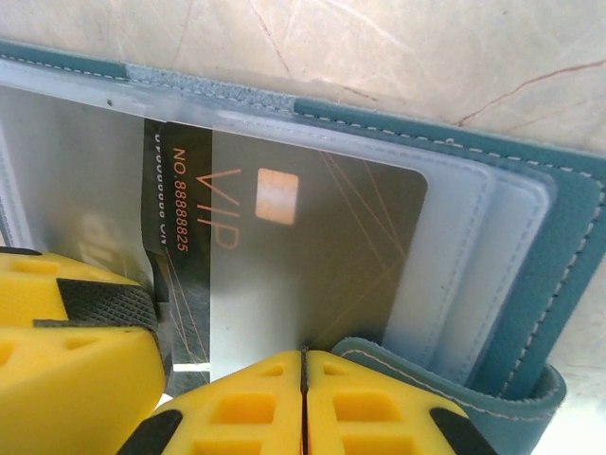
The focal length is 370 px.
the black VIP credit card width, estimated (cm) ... 6.0
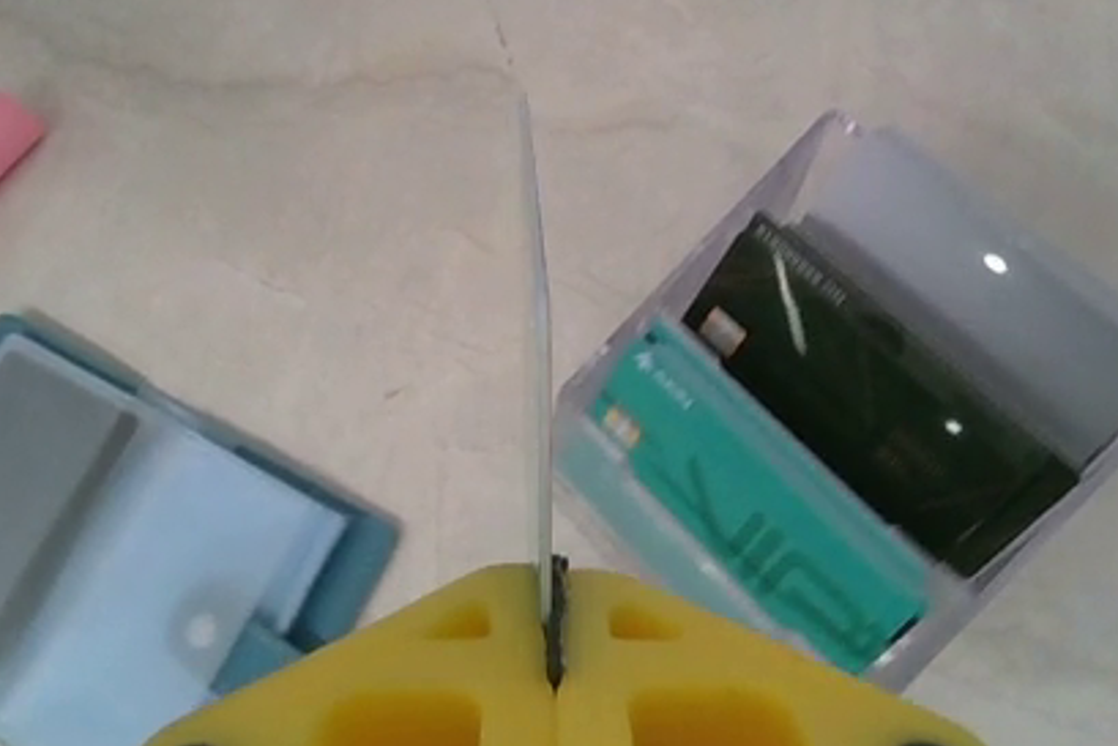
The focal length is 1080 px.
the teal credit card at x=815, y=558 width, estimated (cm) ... 3.4
